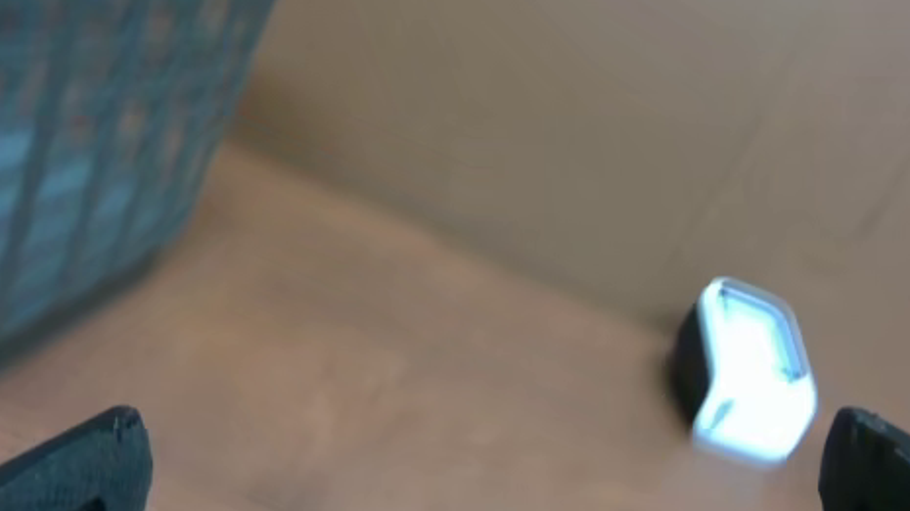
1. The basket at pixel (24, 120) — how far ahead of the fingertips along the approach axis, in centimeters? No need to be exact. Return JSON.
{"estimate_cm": 14}
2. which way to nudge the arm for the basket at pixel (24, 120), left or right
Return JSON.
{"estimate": "left"}
